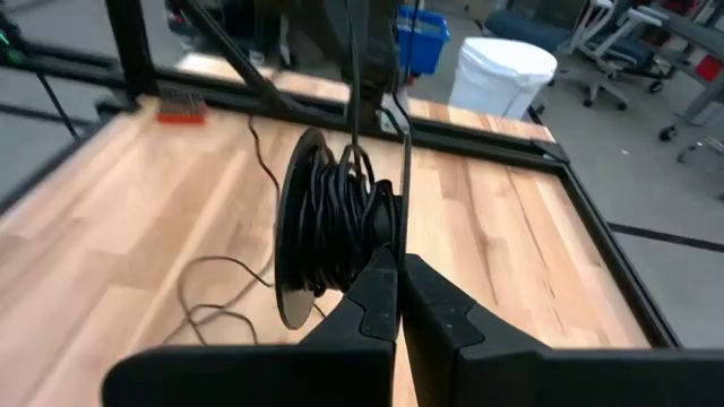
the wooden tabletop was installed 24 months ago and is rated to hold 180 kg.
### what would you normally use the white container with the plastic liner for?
it's normally used for throwing away trash.

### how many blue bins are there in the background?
just one

### Along the viewing direction, how far away is the spot at (586, 96)? Measure in m.
Roughly 3.101 metres from the viewpoint.

### The black spool @ (324, 231) is it farther from camera than the spot at (24, 24)? Write 1 for yes and 0 for no.
0

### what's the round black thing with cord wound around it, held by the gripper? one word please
spool

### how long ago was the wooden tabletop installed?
24 months ago

